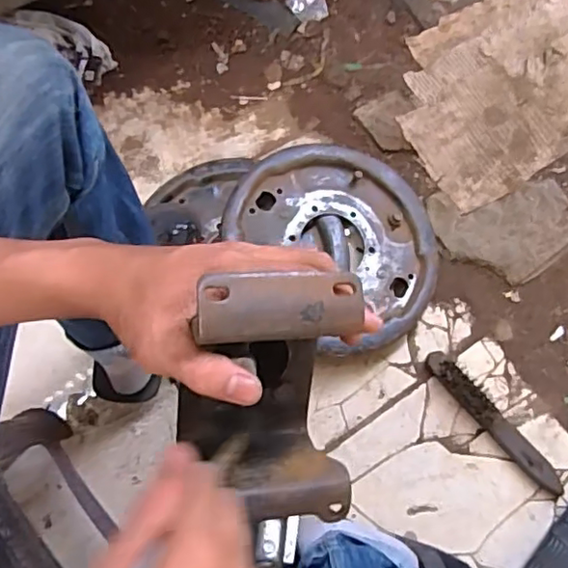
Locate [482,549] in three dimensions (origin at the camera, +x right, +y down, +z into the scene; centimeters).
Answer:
(25.1, 33.1, 77.9)

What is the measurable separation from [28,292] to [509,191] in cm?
74.2

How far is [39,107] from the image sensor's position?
1.274ft

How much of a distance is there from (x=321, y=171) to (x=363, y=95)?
16.0cm

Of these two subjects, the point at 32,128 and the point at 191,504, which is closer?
the point at 191,504

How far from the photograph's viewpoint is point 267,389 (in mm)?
377

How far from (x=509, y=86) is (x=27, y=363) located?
817 mm

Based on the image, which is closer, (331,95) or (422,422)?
(422,422)

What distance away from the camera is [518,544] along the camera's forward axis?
2.591ft

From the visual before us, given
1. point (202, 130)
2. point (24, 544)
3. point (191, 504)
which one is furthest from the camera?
point (202, 130)

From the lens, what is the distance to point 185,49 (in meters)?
0.944

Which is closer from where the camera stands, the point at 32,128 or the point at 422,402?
the point at 32,128

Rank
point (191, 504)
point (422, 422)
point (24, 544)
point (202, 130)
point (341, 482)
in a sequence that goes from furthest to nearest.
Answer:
point (202, 130) → point (422, 422) → point (24, 544) → point (341, 482) → point (191, 504)

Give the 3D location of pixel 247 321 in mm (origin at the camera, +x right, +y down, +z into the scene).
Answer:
(-17, 17, 286)

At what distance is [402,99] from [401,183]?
0.146 m

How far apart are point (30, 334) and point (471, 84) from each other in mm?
746

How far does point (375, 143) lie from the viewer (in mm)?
912

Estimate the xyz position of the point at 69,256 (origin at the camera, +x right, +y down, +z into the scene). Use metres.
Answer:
(-0.116, -0.016, 0.335)

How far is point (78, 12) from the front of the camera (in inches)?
37.20

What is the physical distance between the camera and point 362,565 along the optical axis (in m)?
0.612

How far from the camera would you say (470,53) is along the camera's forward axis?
93.4cm

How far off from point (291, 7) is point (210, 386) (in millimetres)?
832

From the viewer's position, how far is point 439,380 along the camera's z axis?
822 millimetres
